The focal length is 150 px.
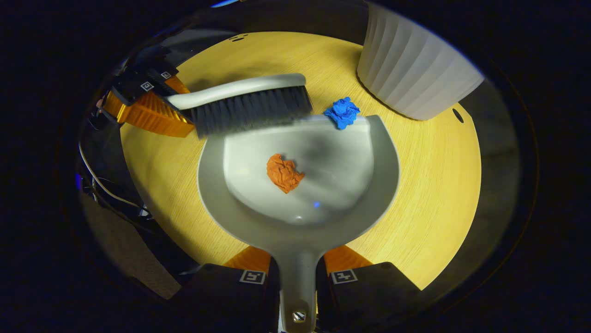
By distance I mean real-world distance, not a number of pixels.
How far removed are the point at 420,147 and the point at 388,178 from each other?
0.146 meters

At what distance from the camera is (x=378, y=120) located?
14.8cm

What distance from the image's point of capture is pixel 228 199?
0.152m

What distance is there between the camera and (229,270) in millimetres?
64

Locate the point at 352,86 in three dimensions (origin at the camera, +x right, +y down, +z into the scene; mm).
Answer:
(109, -183, 227)

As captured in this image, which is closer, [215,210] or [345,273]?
[345,273]

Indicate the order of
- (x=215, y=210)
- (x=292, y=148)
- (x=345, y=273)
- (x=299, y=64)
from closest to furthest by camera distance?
(x=345, y=273), (x=215, y=210), (x=292, y=148), (x=299, y=64)

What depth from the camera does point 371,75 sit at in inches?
6.53

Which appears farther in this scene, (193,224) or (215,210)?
(193,224)

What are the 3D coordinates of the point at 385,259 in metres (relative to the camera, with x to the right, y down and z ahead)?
(0.130, 0.148, 0.148)

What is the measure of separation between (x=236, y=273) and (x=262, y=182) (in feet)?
0.389

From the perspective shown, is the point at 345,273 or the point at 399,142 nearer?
the point at 345,273

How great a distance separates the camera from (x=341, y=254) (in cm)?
9.3

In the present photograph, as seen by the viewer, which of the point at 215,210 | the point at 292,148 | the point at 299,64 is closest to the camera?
the point at 215,210

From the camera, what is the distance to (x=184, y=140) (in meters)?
0.219

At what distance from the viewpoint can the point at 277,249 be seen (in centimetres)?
10.3

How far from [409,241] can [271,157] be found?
0.812 ft

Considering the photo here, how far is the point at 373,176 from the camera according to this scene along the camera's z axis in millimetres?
151

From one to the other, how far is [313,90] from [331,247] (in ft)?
0.852

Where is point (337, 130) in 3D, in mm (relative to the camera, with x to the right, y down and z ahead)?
(50, -55, 170)

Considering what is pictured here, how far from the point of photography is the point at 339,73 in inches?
9.38

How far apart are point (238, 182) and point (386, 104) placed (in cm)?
27.4

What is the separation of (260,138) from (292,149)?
4.4 centimetres
